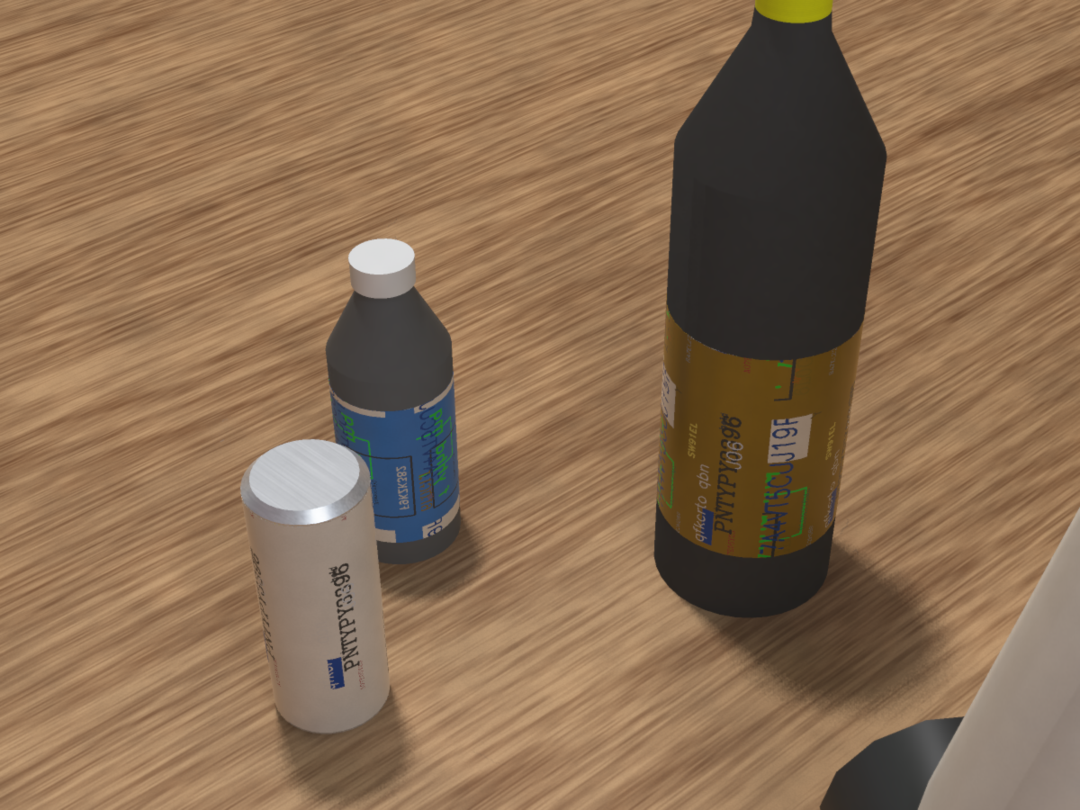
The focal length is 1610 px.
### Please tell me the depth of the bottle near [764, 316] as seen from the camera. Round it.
About 67 centimeters from the camera.

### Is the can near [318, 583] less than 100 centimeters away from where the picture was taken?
Yep.

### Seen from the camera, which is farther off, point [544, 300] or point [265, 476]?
Point [544, 300] is further away.

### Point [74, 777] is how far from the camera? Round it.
It's 70 centimeters away.

